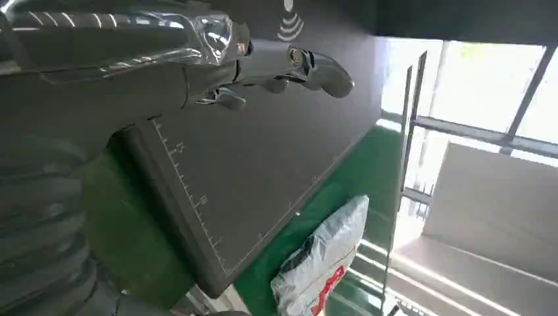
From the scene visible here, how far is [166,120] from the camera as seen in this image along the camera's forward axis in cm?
17.1

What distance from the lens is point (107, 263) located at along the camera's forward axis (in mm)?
195

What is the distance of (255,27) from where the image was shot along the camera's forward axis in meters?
0.20
